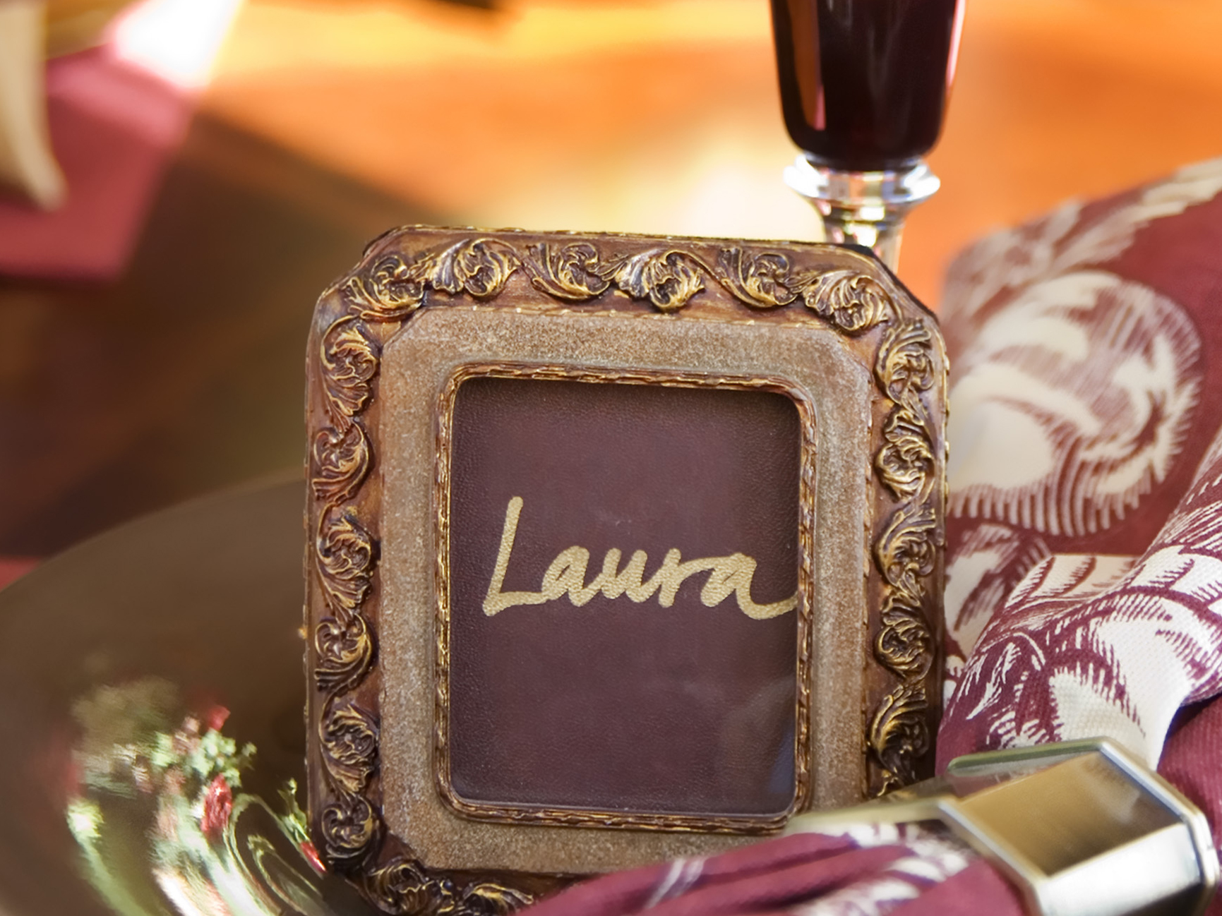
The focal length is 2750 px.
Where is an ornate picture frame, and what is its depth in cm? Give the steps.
Location: (630, 343)
Opposite edges: (310, 766), (906, 291)
Apparent size = √((906 − 310)² + (766 − 291)²) = 762 px
Real size ≈ 10.5 cm
Depth = focal length × real size ÷ apparent size = 2750 × 10.5 ÷ 762 = 37.9 cm
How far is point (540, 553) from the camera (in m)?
0.38
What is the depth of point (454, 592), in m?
0.39
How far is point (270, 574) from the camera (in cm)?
46.7
